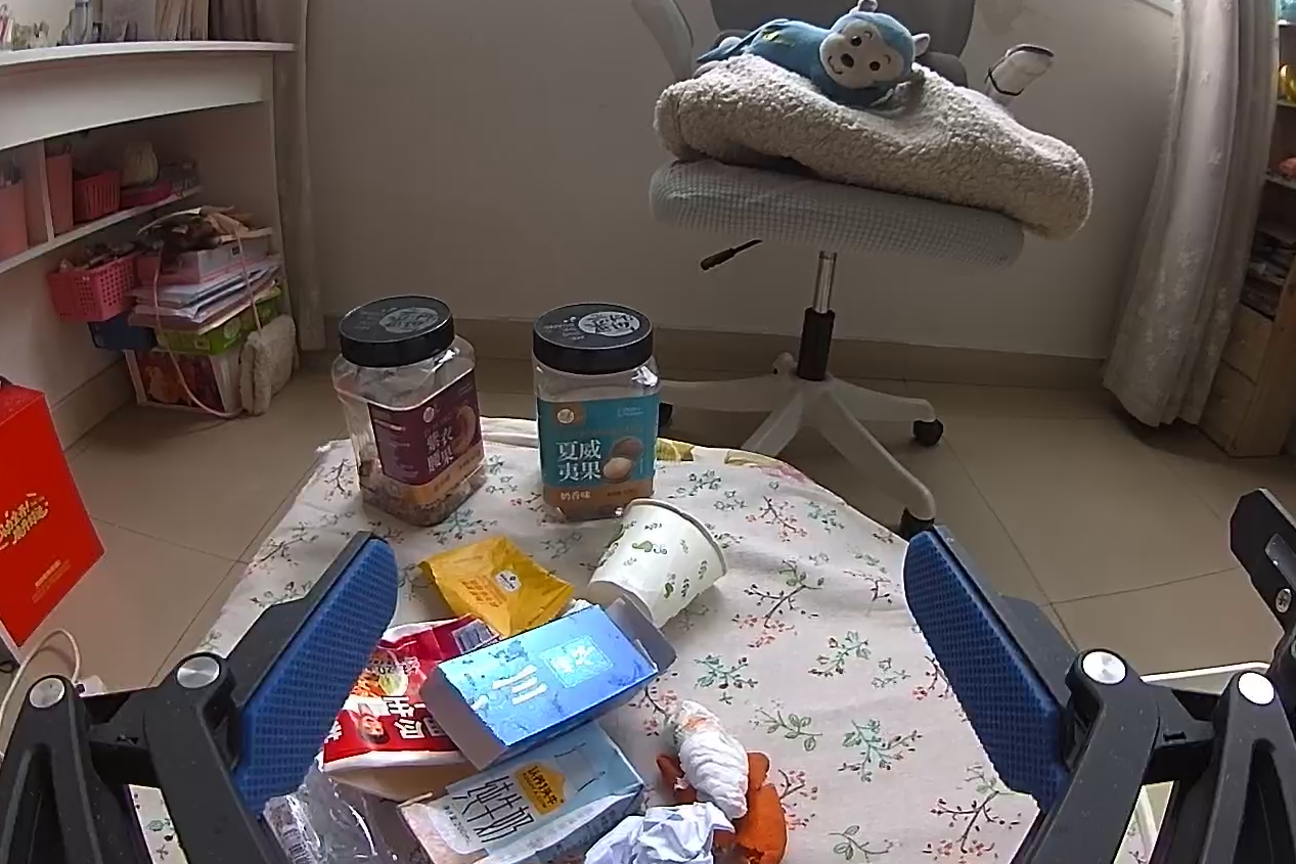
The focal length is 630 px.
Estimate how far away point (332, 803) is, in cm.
23.5
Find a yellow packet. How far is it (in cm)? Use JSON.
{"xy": [494, 582], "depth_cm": 42.0}
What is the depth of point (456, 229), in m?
1.346
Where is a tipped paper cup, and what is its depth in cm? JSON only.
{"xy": [658, 571], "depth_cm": 39.7}
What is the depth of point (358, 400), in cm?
45.5
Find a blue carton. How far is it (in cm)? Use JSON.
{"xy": [547, 678], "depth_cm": 28.5}
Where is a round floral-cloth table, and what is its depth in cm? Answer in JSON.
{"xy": [827, 668], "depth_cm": 37.8}
